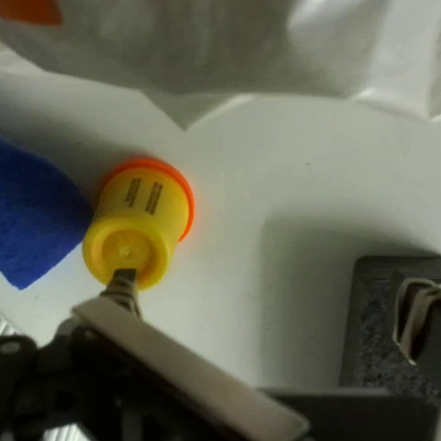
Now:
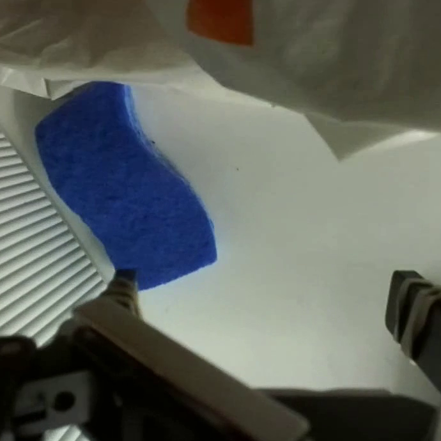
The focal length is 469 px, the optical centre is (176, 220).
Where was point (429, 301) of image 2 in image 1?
on the gripper
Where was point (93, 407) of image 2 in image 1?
on the gripper
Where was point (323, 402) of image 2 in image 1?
on the gripper
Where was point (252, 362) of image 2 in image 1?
hidden
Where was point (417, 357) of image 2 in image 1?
on the gripper
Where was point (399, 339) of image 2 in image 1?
on the gripper
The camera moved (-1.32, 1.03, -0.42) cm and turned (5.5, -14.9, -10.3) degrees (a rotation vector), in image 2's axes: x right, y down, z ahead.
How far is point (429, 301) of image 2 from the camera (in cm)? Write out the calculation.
Same point in image 1: it moves with the camera, so can't triangulate
Depth ~ 13.8 cm
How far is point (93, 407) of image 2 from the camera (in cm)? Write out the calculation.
Same point in image 1: it moves with the camera, so can't triangulate
Depth ~ 11.3 cm
